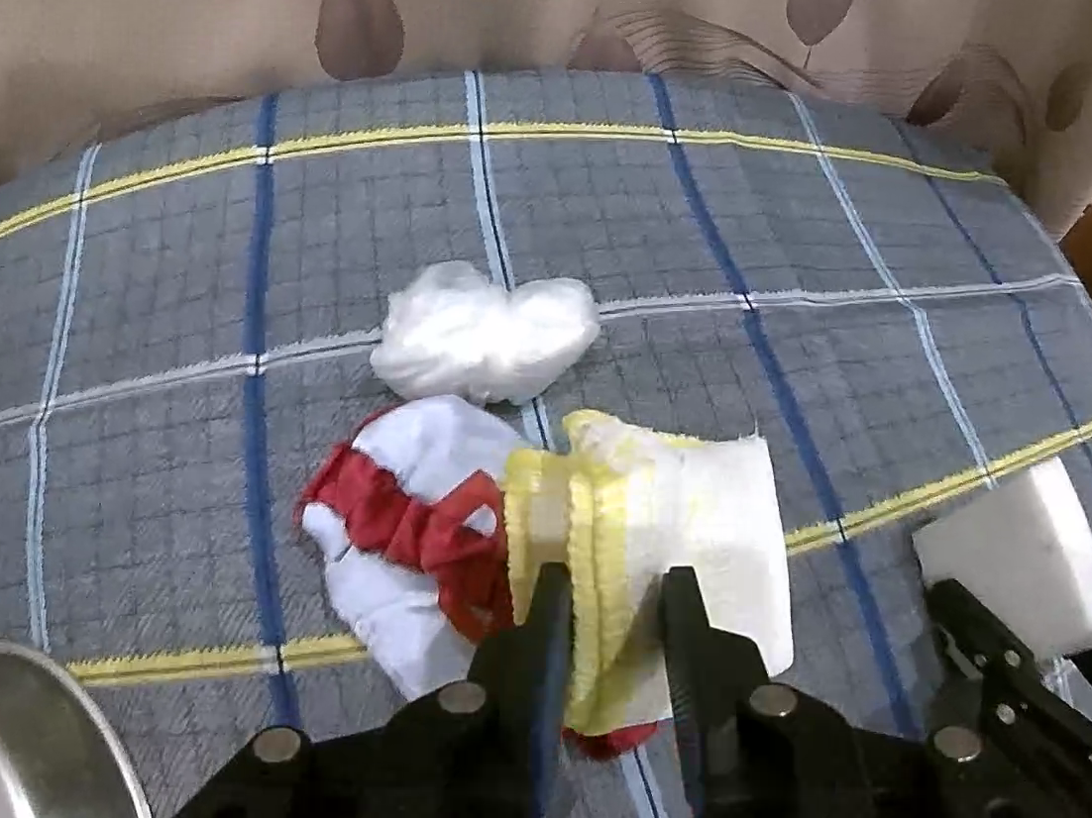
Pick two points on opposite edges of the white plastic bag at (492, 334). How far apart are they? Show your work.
True span ≈ 7.0 cm
Opposite edges: (382, 325), (592, 343)
Span in the image = √((592 − 382)² + (343 − 325)²) = 211 px
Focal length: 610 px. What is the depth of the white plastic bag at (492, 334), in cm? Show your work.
Depth = focal length × true span / span in the image = 610 × 7.0 / 211 = 20.2 cm
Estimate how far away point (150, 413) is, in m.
0.180
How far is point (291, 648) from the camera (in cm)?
16.2
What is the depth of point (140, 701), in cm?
13.7
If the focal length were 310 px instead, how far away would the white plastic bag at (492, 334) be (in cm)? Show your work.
Depth = focal length × true span / span in the image = 310 × 7.0 / 211 = 10.3 cm
